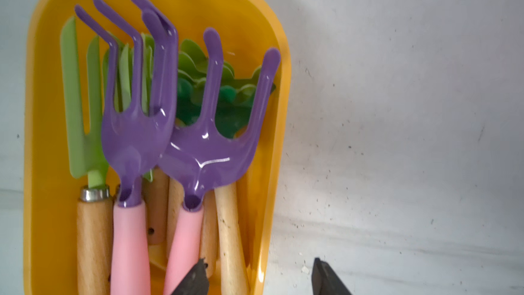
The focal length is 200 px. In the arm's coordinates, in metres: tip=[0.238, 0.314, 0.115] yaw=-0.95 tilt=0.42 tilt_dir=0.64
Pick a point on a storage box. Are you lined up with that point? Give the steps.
Storage box: at (39, 102)
Where the gripper would land: (263, 241)
Gap right in the picture ≈ -0.144 m
Gap up in the picture ≈ 0.079 m
Picture right, in the arm's axes = (cos(yaw), sin(yaw)) = (cos(-0.95), sin(-0.95)) = (0.582, -0.813)
Picture up, in the arm's axes = (-sin(yaw), cos(yaw)) = (0.813, 0.582)
Move = gap right × picture right + gap up × picture up = -0.144 × (0.582, -0.813) + 0.079 × (0.813, 0.582) = (-0.020, 0.163) m
Goal = tip + move = (0.238, 0.314) + (-0.020, 0.163) = (0.218, 0.477) m
Length of the move = √((-0.020)² + 0.163²) = 0.164 m
Lined up (within 0.02 m)? 0.164 ≥ 0.02, so no
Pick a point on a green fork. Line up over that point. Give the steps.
Green fork: at (80, 117)
Where the gripper would land: (263, 241)
Gap right in the picture ≈ -0.121 m
Gap up in the picture ≈ 0.072 m
Picture right, in the arm's axes = (cos(yaw), sin(yaw)) = (cos(-0.95), sin(-0.95)) = (0.582, -0.813)
Picture up, in the arm's axes = (-sin(yaw), cos(yaw)) = (0.813, 0.582)
Move = gap right × picture right + gap up × picture up = -0.121 × (0.582, -0.813) + 0.072 × (0.813, 0.582) = (-0.012, 0.140) m
Goal = tip + move = (0.238, 0.314) + (-0.012, 0.140) = (0.226, 0.454) m
Length of the move = √((-0.012)² + 0.140²) = 0.141 m
Lined up before moving (within 0.02 m)? 0.141 ≥ 0.02, so no
